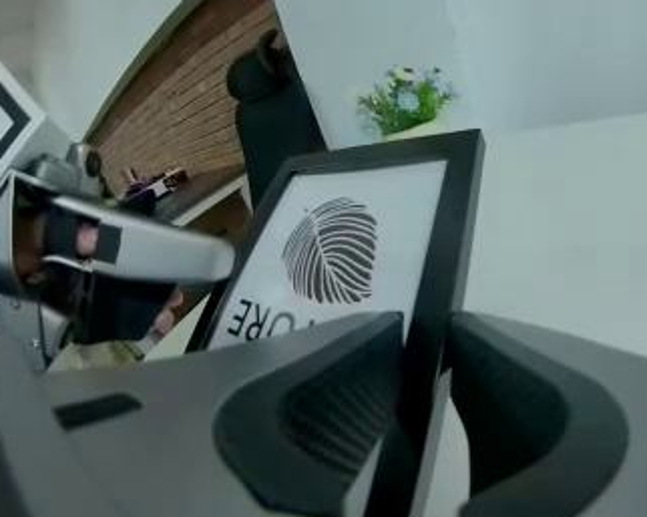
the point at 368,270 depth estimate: 14.8 cm
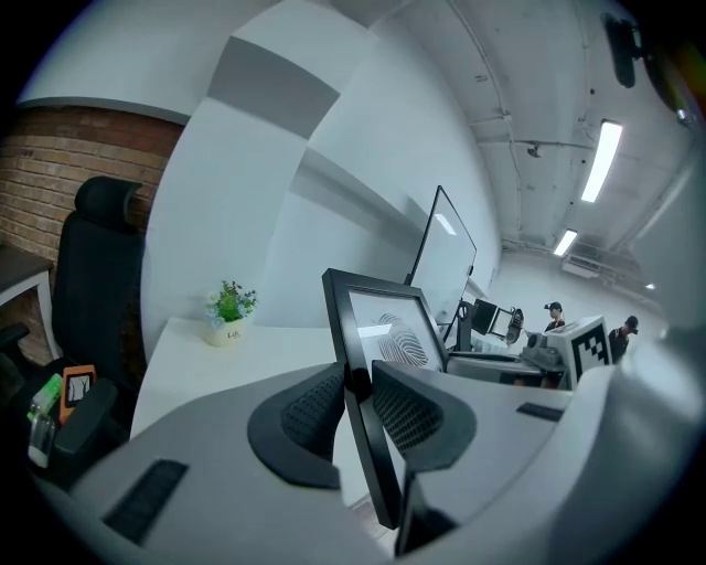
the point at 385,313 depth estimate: 15.0 cm
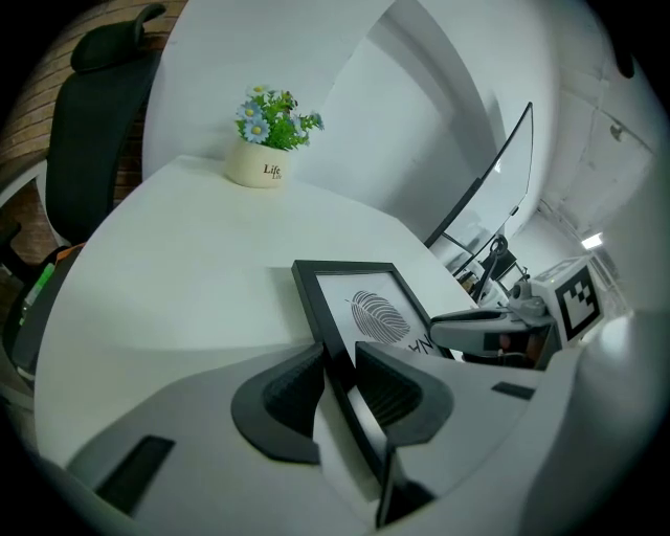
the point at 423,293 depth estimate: 27.8 cm
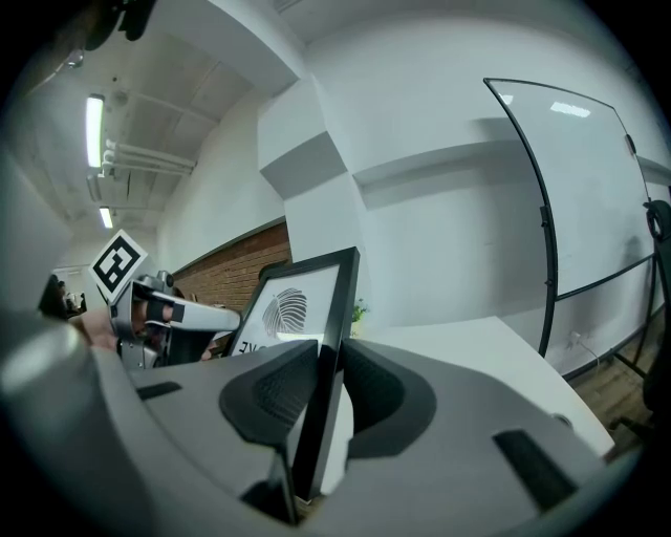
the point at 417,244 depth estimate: 73.9 cm
